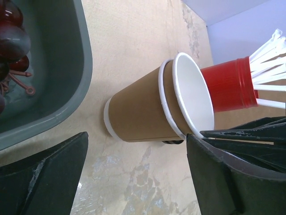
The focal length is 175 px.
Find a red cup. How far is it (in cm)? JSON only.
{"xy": [228, 85], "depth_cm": 33.5}
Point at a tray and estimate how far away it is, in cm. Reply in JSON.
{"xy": [82, 63], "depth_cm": 13.9}
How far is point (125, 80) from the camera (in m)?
0.270
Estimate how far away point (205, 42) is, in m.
0.668
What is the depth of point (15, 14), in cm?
10.5
